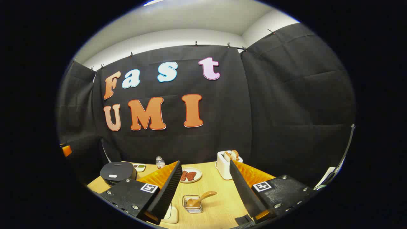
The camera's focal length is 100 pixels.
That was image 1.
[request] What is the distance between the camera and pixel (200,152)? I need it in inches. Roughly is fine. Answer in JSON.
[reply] {"estimate_in": 35}
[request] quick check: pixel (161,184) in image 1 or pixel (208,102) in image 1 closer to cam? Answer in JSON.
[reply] {"estimate": "pixel (161,184) in image 1"}
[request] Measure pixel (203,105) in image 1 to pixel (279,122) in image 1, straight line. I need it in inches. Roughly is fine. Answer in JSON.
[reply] {"estimate_in": 26}
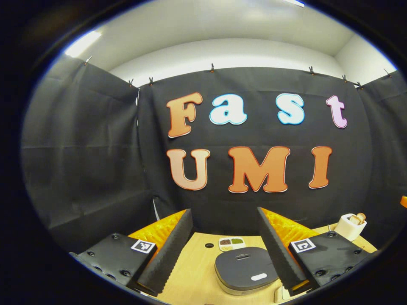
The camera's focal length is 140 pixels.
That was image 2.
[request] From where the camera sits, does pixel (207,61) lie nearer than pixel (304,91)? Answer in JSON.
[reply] {"estimate": false}
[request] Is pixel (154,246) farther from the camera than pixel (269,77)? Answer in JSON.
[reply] {"estimate": false}
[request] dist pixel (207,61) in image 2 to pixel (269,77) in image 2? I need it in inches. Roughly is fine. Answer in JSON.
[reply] {"estimate_in": 21}
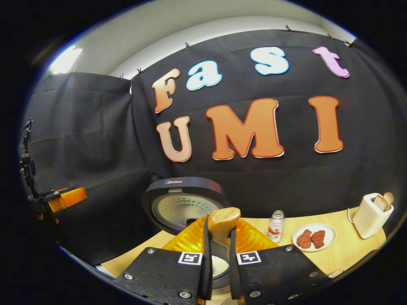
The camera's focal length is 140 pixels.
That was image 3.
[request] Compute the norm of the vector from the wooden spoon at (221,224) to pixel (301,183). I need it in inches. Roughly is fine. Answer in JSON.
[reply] {"estimate_in": 26}
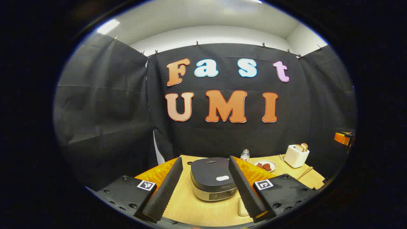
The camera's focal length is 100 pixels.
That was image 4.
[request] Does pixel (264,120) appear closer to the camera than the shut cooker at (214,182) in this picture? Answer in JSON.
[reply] {"estimate": false}
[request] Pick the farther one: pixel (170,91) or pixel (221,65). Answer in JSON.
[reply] {"estimate": "pixel (170,91)"}
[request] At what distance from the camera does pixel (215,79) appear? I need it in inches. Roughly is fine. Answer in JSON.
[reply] {"estimate_in": 35}
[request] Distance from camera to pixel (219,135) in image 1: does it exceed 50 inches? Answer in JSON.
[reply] {"estimate": false}
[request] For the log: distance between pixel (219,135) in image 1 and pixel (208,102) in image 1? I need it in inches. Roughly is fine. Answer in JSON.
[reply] {"estimate_in": 14}
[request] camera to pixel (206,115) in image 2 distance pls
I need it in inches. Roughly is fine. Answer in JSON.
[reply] {"estimate_in": 34}
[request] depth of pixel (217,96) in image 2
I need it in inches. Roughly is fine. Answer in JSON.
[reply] {"estimate_in": 33}
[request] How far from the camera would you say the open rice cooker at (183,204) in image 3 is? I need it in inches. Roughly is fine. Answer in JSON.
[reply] {"estimate_in": 13}
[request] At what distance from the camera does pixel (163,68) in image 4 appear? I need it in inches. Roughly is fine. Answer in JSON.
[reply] {"estimate_in": 39}
